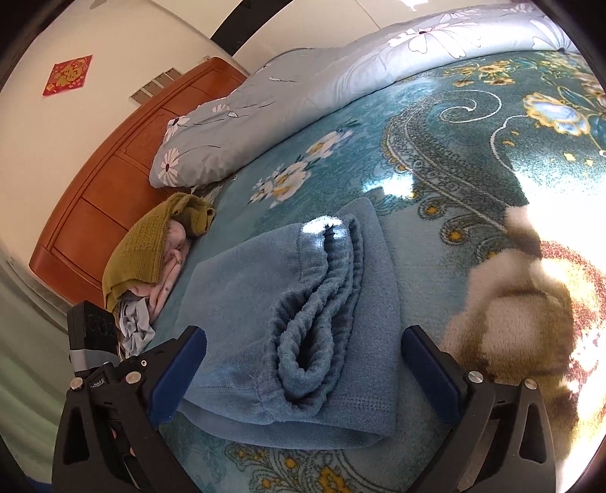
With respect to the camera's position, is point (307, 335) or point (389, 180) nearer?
point (307, 335)

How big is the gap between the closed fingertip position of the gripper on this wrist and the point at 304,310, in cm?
3.2

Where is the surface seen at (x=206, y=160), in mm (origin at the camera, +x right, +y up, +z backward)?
(-330, 345, -703)

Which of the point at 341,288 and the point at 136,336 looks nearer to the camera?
the point at 341,288

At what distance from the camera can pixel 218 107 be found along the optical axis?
813mm

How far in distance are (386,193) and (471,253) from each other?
0.09m

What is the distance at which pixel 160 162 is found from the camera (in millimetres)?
776

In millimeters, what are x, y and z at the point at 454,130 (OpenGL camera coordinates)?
(140, 120, -154)

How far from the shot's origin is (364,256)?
131mm

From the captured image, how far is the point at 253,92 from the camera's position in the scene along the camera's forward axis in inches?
31.46

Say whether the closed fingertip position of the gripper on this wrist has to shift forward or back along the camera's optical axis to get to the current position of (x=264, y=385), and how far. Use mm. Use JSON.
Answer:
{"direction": "back", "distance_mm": 46}

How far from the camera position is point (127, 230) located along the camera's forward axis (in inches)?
32.05

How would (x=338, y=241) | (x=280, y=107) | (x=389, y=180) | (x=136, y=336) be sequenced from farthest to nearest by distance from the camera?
1. (x=280, y=107)
2. (x=136, y=336)
3. (x=389, y=180)
4. (x=338, y=241)

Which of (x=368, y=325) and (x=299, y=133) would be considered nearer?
(x=368, y=325)

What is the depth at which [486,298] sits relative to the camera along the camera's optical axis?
86 millimetres

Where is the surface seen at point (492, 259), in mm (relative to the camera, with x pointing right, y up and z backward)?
(100, 1, -92)

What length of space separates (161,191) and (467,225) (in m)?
1.15

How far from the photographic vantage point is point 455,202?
12.6 cm

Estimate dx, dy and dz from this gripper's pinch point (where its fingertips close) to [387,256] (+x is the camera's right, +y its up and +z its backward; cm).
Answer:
(4.9, 3.9, -0.1)

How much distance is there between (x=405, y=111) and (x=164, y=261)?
0.53m

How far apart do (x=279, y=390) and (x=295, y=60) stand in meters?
1.40

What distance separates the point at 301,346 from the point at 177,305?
1.253 ft

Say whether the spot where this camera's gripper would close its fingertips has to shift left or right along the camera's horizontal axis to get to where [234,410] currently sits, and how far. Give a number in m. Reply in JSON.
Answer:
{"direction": "left", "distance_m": 0.038}

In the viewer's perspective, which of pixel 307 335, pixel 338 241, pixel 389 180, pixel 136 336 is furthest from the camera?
pixel 136 336

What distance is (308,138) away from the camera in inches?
15.67

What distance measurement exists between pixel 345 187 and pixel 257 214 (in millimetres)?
170

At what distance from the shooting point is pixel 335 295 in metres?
0.11
